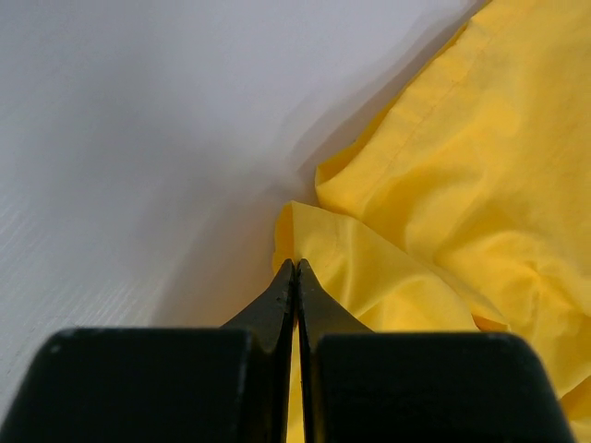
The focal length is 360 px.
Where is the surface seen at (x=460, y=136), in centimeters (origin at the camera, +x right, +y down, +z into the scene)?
(10.5, -5.7, 23.1)

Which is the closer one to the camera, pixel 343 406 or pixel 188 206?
pixel 343 406

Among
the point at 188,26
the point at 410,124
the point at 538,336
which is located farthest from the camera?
the point at 538,336

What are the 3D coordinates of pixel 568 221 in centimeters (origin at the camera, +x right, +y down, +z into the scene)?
(21.2, -0.2, 27.8)

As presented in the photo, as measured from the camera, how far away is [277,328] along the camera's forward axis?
8.1 cm

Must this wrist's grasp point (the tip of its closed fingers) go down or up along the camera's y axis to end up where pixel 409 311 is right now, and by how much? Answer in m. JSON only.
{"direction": "down", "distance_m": 0.030}

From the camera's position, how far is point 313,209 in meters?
0.184

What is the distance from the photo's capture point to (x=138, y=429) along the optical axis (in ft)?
0.098

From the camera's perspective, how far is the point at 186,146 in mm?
172

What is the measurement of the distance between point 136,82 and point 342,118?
11.1 cm

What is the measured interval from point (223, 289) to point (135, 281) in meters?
0.043

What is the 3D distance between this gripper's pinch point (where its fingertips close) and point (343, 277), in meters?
0.043

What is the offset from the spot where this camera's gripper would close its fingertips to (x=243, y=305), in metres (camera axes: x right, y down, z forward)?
(-0.027, 0.026, 0.046)

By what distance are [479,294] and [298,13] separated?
207mm

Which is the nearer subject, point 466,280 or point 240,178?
point 240,178

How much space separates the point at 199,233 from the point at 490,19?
0.238 m

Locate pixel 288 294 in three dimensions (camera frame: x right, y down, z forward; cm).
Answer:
(-0.2, 2.1, 10.6)

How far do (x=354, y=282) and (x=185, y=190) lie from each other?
0.095 m

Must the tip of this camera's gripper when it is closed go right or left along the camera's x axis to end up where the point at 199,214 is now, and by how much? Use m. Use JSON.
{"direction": "left", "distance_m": 0.046}

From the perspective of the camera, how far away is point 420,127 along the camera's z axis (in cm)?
21.7

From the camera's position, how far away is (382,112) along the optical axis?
0.214 metres

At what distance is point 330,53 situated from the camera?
0.203 m

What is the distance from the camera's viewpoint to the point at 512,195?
0.260 meters

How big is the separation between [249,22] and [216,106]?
0.150 feet

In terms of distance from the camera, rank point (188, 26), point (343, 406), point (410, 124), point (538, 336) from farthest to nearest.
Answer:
point (538, 336), point (410, 124), point (188, 26), point (343, 406)

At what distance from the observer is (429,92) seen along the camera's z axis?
0.222 metres

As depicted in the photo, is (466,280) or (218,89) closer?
(218,89)
